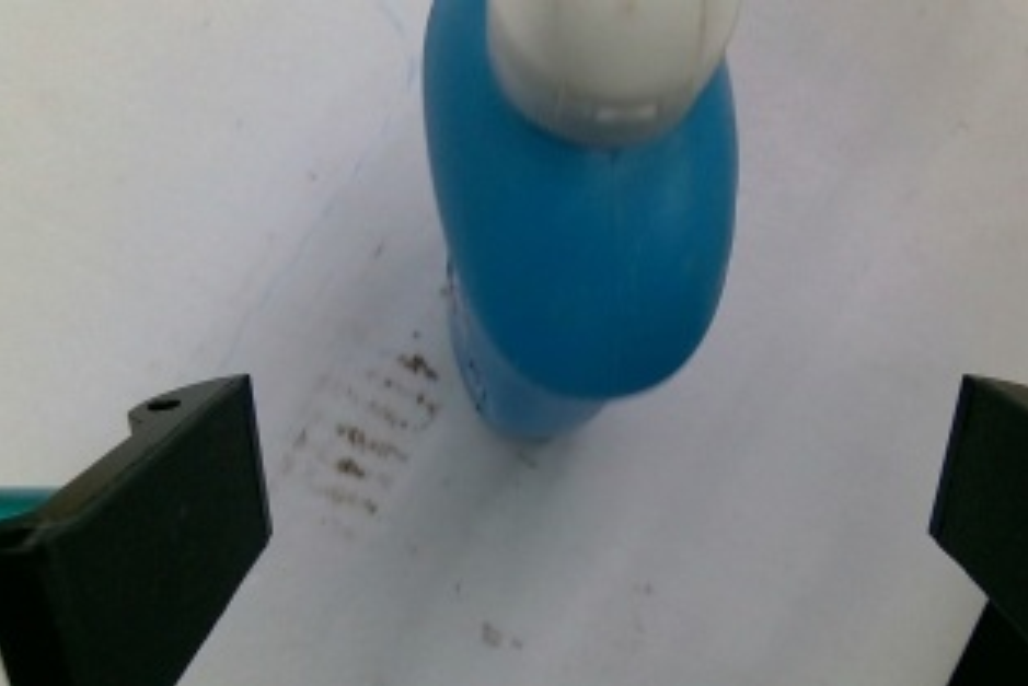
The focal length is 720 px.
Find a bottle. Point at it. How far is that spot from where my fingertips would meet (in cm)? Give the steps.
Where the fingertips would meet: pixel (596, 441), depth: about 11.4 cm
Bottle: pixel (576, 90), depth: about 9.4 cm
Forward = object depth - fingertip depth = 9.4 - 11.4 = -2.0 cm
Right of the fingertips: about -0.4 cm
Down from the fingertips: about -4.8 cm
Total distance = sqrt(forward^2 + right^2 + down^2) = sqrt((-2.0)^2 + (-0.4)^2 + (-4.8)^2) = 5.2 cm
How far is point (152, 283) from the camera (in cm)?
26.5
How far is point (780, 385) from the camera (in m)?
0.280
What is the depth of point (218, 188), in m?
0.271
